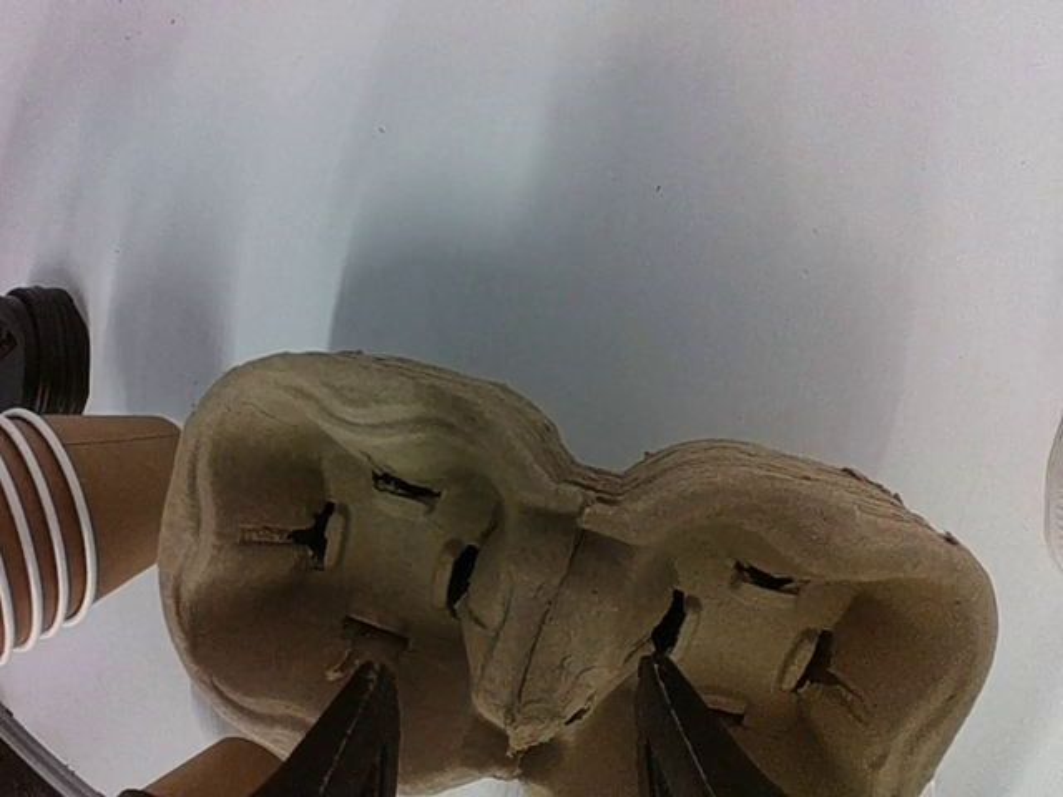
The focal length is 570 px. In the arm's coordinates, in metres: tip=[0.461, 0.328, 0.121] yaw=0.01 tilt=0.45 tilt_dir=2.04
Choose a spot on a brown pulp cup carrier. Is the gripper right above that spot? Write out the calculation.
Brown pulp cup carrier: pixel (389, 510)
Spot straight below the gripper: (534, 645)
Gap right in the picture ≈ -0.051 m
Gap up in the picture ≈ 0.016 m
Picture right, in the arm's axes = (cos(yaw), sin(yaw)) = (cos(0.01), sin(0.01)) = (1.000, 0.010)
Picture up, in the arm's axes = (-sin(yaw), cos(yaw)) = (-0.010, 1.000)
Move = gap right × picture right + gap up × picture up = -0.051 × (1.000, 0.010) + 0.016 × (-0.010, 1.000) = (-0.051, 0.015) m
New position = tip + move = (0.461, 0.328) + (-0.051, 0.015) = (0.410, 0.343) m
Distance to move = √((-0.051)² + 0.015²) = 0.053 m
Lined up (within 0.02 m)? 0.053 ≥ 0.02, so no
